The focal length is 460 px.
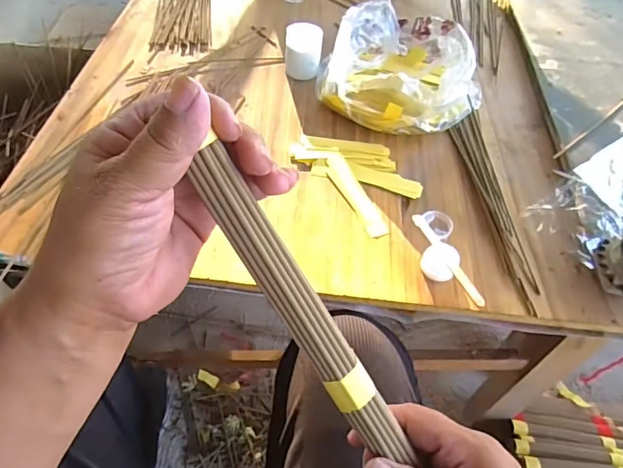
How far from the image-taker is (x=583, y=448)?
0.774m

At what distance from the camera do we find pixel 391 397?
43.8 cm

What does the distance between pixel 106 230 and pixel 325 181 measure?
0.432 m

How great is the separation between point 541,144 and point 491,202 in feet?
0.491

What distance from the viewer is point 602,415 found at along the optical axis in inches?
33.57

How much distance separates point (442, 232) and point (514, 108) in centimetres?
28.5

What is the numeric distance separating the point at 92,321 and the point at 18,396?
0.046m

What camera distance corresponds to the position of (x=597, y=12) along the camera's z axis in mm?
877

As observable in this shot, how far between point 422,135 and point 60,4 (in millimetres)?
1590

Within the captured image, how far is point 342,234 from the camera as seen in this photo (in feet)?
1.763

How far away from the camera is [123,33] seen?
75.1cm

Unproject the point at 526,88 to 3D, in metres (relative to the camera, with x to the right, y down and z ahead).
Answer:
(0.334, -0.229, 0.739)

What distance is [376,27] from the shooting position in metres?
0.724

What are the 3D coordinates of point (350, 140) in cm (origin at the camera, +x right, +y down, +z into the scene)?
(5.2, -12.8, 63.2)

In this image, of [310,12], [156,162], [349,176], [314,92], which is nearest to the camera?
[156,162]

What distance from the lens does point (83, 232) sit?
17.2 cm

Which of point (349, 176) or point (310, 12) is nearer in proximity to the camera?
point (349, 176)

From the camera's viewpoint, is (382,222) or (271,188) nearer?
(271,188)

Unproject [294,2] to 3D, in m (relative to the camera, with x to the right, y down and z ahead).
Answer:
(-0.033, -0.443, 0.867)

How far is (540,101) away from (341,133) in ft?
1.023

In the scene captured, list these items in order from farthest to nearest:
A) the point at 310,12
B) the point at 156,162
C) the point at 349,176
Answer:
the point at 310,12 > the point at 349,176 > the point at 156,162

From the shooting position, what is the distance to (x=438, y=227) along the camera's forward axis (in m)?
0.560

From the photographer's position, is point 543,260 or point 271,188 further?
point 543,260
